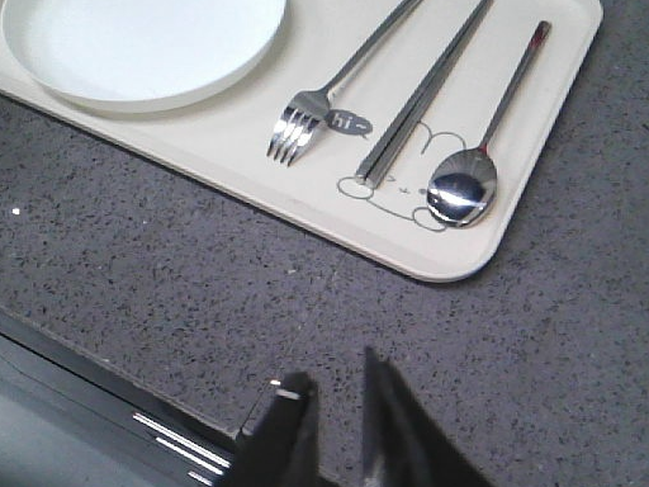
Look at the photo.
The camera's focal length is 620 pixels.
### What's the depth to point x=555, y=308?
about 319 millimetres

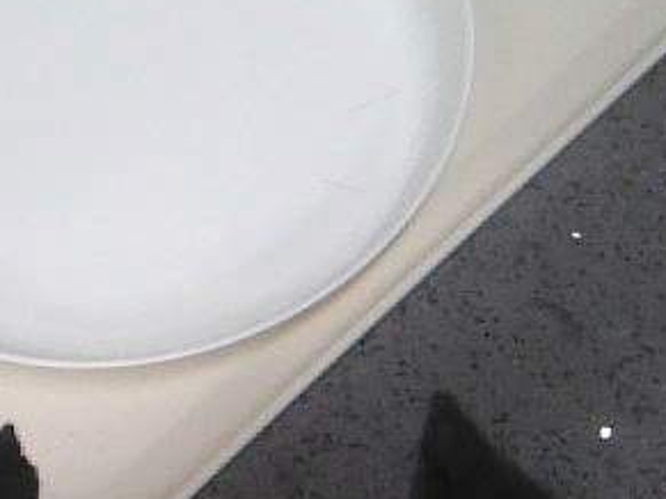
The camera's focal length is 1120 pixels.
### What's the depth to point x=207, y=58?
about 307 millimetres

